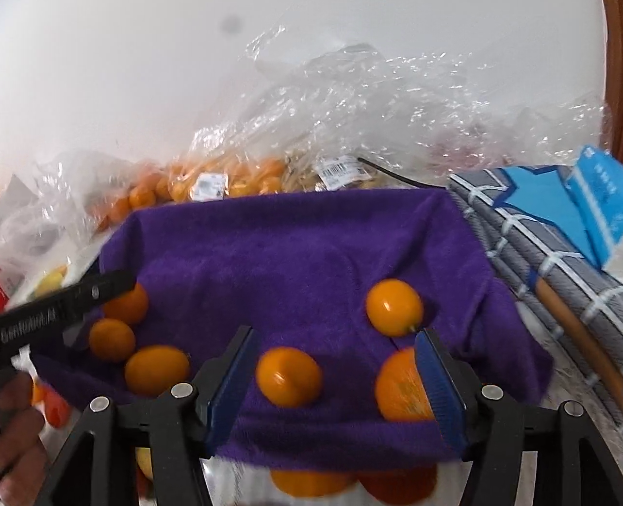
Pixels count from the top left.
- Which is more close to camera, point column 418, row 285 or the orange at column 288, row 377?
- The orange at column 288, row 377.
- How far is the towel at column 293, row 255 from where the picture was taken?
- 24.9 cm.
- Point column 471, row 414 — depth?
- 6.1 cm.
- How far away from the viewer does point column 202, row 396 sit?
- 7.2 cm.
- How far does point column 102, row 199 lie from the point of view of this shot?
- 32.3 cm.
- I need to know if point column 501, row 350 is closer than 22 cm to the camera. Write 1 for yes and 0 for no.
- 1
